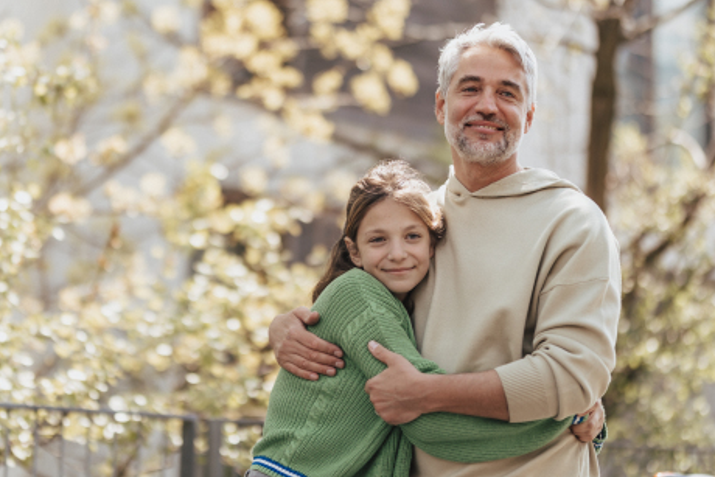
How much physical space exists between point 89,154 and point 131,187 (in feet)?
3.18

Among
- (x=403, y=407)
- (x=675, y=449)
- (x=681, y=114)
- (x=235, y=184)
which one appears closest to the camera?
(x=403, y=407)

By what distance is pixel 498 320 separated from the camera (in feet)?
7.81

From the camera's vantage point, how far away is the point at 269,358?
5.90m

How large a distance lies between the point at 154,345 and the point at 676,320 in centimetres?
363

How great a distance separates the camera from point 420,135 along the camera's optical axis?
965 centimetres

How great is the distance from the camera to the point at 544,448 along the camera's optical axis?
240 cm

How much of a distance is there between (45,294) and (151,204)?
115cm

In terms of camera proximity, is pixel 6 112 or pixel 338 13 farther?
pixel 338 13

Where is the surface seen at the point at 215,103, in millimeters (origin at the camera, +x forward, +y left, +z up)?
(8028, 1210, 1150)

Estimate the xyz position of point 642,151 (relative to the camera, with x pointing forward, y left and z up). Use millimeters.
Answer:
(8111, -2403, 735)

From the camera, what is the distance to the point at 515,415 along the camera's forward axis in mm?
2222

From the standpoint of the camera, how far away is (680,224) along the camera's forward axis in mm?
6647

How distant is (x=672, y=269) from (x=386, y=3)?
3.02m

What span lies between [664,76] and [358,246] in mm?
9259

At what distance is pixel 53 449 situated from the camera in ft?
17.3

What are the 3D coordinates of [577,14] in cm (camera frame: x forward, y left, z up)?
(821, -189, 192)

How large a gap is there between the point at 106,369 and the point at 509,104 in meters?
2.99

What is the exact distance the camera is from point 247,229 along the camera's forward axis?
595cm

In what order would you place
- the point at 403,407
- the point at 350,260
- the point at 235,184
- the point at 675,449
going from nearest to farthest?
1. the point at 403,407
2. the point at 350,260
3. the point at 675,449
4. the point at 235,184

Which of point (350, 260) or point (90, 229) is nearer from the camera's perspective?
point (350, 260)

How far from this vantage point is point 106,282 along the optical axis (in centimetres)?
690

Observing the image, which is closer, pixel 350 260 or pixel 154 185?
pixel 350 260
